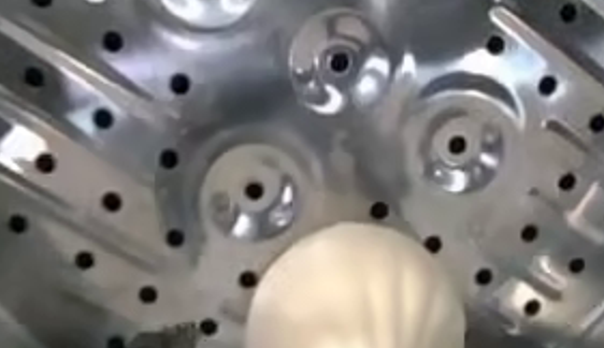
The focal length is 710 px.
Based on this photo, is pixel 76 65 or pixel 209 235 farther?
pixel 209 235

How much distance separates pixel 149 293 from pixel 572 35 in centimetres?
17.2

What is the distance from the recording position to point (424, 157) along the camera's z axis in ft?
0.81

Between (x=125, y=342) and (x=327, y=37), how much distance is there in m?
0.13

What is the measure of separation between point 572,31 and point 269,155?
4.33 inches

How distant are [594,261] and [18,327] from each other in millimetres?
207

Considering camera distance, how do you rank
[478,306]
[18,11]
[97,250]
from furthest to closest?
[478,306] → [97,250] → [18,11]

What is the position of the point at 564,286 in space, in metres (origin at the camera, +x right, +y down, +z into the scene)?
(0.096, 0.041, 0.261)

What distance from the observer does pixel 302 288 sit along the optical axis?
247mm

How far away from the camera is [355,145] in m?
0.24

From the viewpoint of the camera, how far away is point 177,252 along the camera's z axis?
0.811 ft

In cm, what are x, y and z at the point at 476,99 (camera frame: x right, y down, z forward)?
(5.9, -2.5, 24.2)

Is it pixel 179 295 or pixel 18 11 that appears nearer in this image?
pixel 18 11

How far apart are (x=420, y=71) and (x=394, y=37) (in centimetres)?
1.5

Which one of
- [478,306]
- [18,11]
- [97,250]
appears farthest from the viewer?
[478,306]

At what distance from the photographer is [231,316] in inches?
10.12

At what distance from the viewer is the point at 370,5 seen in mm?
231

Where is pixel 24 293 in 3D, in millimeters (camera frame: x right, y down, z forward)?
(-95, 41, 243)

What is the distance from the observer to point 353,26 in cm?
23.2

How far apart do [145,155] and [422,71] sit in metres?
0.10

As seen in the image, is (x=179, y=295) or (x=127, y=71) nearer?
(x=127, y=71)

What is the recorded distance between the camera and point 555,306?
26.3cm

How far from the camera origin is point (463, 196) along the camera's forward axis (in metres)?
0.25
